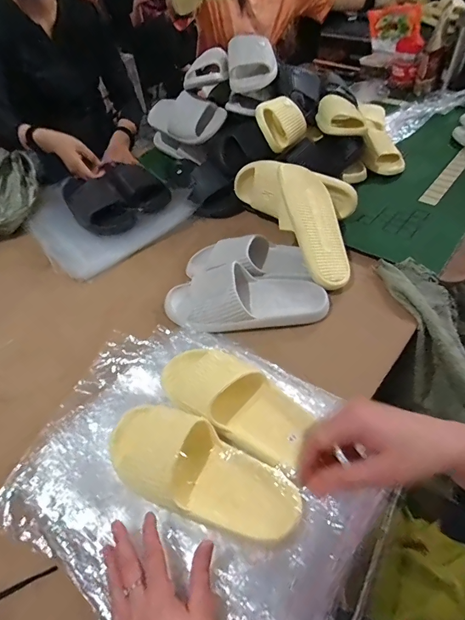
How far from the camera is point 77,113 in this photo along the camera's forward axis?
1.26 m

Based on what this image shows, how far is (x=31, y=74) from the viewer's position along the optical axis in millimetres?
1128

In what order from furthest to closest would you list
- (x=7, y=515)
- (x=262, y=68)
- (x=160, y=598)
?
(x=262, y=68) → (x=7, y=515) → (x=160, y=598)

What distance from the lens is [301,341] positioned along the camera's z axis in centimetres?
76.4

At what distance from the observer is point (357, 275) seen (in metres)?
0.74

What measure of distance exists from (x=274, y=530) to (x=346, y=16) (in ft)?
6.37

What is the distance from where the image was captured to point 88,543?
46.0cm

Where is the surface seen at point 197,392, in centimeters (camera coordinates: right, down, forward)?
(-4.8, 11.3, 52.7)

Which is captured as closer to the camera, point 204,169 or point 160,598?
point 160,598

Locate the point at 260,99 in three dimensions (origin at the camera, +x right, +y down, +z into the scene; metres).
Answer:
(0.071, -0.528, 0.931)

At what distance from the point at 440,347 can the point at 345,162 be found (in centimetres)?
55.0

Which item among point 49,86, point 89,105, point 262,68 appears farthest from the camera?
point 89,105

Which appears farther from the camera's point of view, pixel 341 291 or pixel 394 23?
pixel 394 23

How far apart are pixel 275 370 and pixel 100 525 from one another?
30.5 cm

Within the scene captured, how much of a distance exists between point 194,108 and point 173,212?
295 millimetres

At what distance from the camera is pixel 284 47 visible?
226.1 cm

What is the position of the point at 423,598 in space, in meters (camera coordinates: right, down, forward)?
(0.241, 0.364, 0.478)

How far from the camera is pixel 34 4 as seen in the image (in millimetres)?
1034

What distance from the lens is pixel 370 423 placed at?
313 mm

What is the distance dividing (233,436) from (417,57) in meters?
1.60

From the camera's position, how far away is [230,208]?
0.93m

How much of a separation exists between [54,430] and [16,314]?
28.8 centimetres
